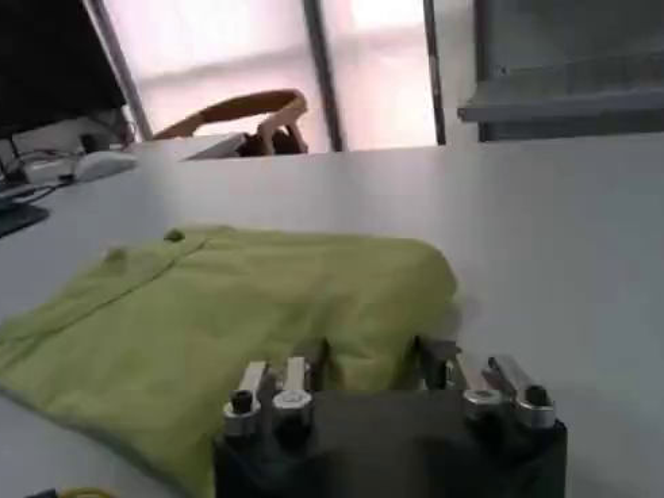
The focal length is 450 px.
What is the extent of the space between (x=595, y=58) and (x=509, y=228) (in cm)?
114.1

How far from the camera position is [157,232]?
50.2cm

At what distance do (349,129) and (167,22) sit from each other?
3.342ft

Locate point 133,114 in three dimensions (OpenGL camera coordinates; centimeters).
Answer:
(-107.1, 72.7, -251.0)

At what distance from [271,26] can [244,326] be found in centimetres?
191.6

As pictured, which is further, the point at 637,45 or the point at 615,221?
the point at 637,45

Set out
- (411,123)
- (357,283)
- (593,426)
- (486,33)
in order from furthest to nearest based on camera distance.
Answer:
(411,123) → (486,33) → (357,283) → (593,426)

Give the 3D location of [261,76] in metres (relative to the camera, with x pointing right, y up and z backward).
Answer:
(-0.308, 0.762, -2.021)

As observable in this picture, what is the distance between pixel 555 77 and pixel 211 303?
1149mm

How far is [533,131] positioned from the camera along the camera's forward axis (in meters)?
1.30

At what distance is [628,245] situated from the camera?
0.902 feet

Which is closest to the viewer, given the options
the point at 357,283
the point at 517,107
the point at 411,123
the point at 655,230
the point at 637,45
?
the point at 357,283

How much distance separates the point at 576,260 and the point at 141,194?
1.950ft

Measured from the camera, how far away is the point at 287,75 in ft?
6.42

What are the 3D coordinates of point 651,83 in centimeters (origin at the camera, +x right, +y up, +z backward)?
(66.5, 34.6, -88.7)

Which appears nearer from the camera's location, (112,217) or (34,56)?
(112,217)

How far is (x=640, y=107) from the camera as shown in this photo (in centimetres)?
86.1

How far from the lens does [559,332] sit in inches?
8.66

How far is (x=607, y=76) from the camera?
1001mm

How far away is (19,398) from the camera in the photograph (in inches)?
10.48

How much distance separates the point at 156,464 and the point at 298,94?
1.76 meters

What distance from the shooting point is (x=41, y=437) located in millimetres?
240

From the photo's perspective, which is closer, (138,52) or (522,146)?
(522,146)
